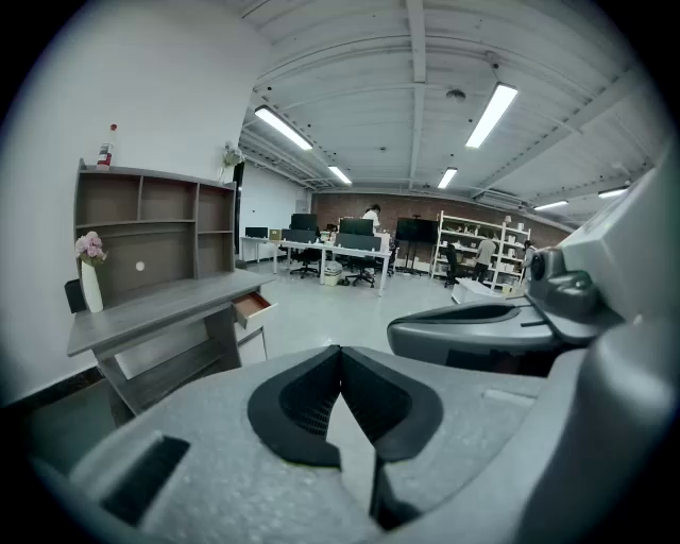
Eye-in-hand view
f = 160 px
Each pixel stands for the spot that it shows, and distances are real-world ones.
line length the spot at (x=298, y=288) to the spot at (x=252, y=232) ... 6.7 ft
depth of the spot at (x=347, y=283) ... 10.7 ft
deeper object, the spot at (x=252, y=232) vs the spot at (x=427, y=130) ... the spot at (x=252, y=232)
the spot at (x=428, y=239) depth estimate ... 15.6 ft
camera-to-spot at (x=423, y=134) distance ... 7.0 ft
